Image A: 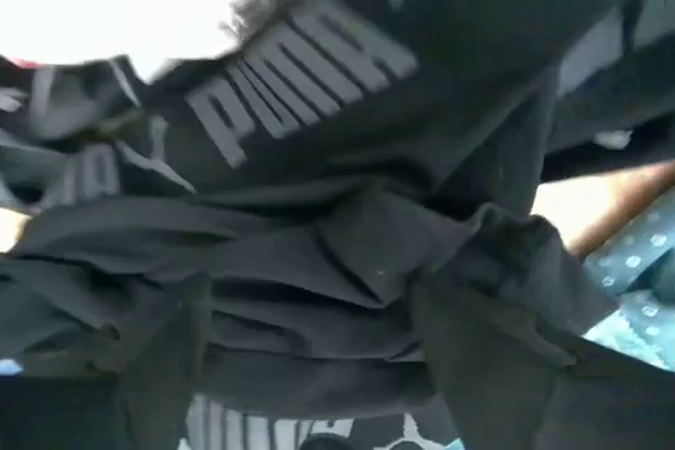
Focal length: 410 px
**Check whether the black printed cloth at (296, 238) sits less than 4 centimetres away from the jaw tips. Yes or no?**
yes

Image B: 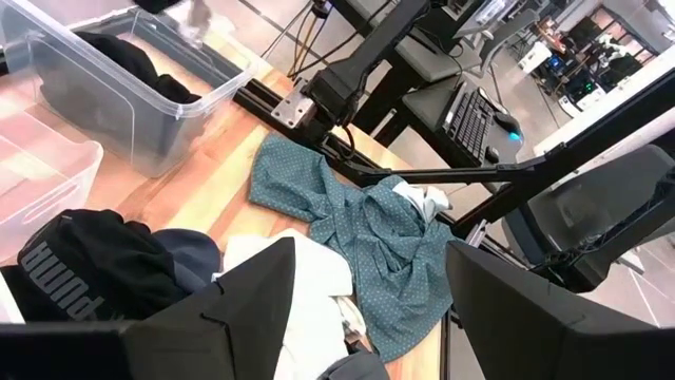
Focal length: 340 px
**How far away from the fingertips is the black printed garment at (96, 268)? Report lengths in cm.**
29.5

